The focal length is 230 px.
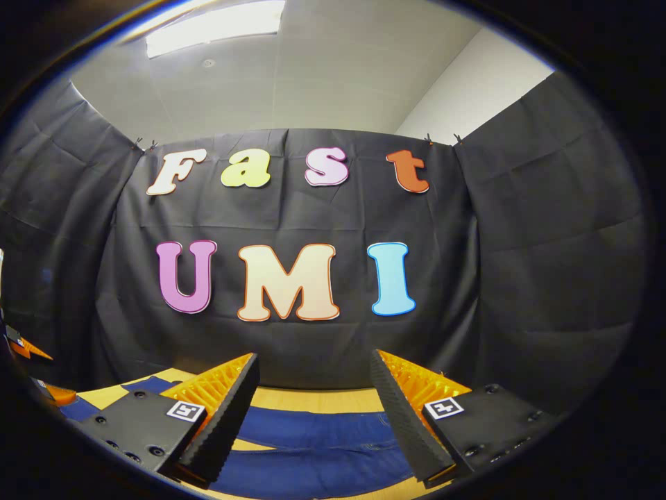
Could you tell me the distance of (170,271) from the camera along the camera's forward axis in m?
0.653

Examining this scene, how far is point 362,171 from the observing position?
0.884m

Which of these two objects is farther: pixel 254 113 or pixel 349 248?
pixel 254 113

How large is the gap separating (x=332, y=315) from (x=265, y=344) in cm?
26.1

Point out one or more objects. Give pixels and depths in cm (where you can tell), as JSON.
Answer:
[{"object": "bright light", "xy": [212, 28]}, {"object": "jeans", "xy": [316, 451]}, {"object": "table", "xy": [316, 398], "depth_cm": 60.9}, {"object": "white ceiling", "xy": [316, 77]}, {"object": "black cloth wall", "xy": [531, 277]}]

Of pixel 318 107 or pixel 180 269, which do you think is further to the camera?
pixel 318 107

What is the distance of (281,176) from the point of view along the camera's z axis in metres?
0.823

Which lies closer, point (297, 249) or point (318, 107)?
point (297, 249)

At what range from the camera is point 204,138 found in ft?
2.723

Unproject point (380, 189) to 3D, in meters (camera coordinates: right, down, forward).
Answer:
(0.198, -0.279, 0.869)

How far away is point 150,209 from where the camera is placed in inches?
26.20

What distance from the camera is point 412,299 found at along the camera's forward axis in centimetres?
77.5

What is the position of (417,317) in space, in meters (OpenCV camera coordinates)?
(0.325, 0.286, 0.761)

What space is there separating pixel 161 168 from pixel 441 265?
1328mm

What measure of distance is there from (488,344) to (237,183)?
1342 millimetres

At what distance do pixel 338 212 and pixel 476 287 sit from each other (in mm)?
726

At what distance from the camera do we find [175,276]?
25.75 inches

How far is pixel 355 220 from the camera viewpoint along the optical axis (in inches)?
32.24
